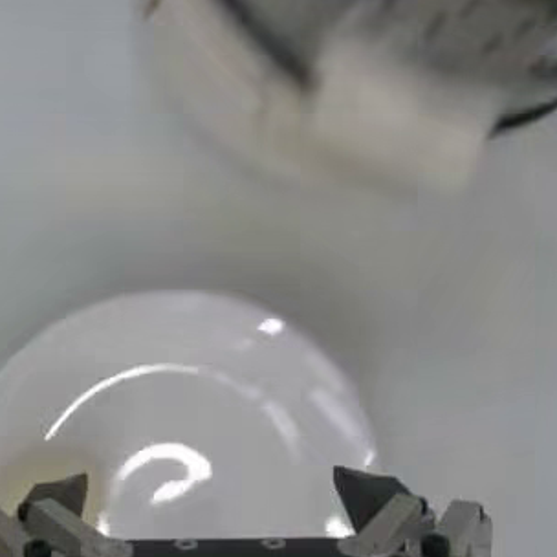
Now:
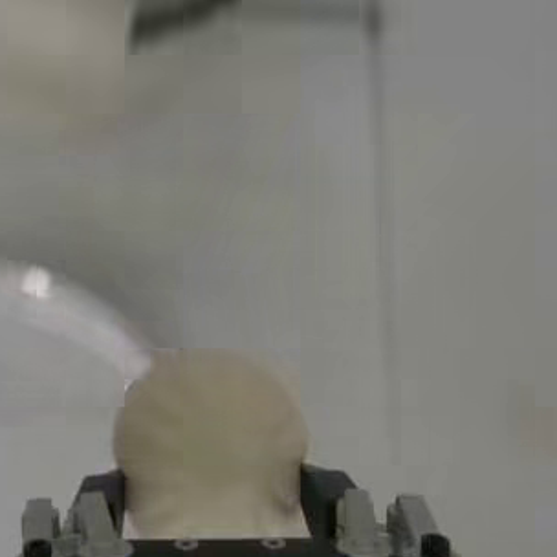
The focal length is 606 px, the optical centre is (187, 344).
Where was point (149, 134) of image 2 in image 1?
[408, 204]
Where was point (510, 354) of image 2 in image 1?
out of view
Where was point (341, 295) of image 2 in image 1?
out of view
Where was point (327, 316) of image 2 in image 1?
[539, 416]
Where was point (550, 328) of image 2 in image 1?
out of view
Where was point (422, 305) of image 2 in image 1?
out of view
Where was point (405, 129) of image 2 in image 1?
out of view
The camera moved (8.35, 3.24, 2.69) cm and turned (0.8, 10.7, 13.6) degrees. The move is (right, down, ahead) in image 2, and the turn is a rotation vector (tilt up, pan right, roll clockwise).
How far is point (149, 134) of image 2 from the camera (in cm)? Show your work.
In image 1: (408, 204)
Lens distortion: small
With the camera's turn undone = (408, 204) rotated by (-0.8, -10.7, -13.6) degrees = (252, 186)
Parallax in x = 252 - 149 = 103 px
Pixels from centre = 252 - 187 = 65 px
Depth = (focal length · move right - pixels from centre · move ahead) / parallax = (606 · 8.35 - 65 · 2.69) / 103 = (5060.1 - 174.85) / 103 = 4885.25 / 103 = 47.4 cm
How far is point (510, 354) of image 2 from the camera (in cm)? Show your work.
In image 1: out of view, so can't triangulate
Depth ≈ 58.4 cm
